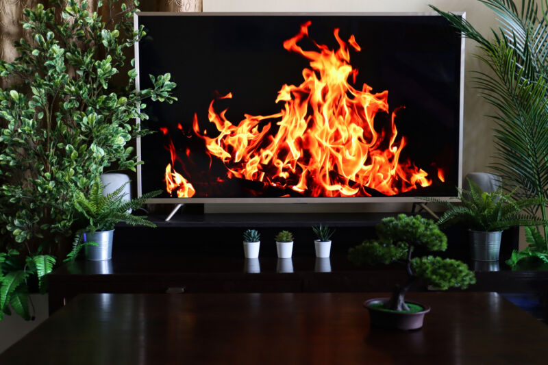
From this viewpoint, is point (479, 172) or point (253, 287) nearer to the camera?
point (253, 287)

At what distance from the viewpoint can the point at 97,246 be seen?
2461 millimetres

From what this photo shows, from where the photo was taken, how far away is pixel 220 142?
9.04 feet

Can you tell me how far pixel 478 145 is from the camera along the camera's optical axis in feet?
10.1

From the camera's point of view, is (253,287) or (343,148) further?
(343,148)

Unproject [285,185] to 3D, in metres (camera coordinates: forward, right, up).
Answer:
(2.78, 0.06, -0.01)

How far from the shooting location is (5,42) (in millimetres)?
2678

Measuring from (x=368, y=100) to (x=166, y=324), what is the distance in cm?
185

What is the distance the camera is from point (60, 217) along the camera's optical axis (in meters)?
2.51

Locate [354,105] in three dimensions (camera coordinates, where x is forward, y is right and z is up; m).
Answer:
(2.76, 0.43, 0.41)

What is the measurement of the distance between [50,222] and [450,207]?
208 centimetres

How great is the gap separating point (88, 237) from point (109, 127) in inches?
21.1

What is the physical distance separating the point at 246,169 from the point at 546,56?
66.4 inches

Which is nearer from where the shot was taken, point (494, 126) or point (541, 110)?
point (541, 110)

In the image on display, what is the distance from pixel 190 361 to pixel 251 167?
1798mm

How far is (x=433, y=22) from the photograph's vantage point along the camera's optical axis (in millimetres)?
2740

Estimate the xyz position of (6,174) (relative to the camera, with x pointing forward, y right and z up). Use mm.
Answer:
(2521, -1307, 40)

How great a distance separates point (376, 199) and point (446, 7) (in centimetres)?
124

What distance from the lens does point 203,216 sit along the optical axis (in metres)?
2.80

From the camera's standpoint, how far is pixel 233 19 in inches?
107

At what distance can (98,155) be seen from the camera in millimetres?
2473
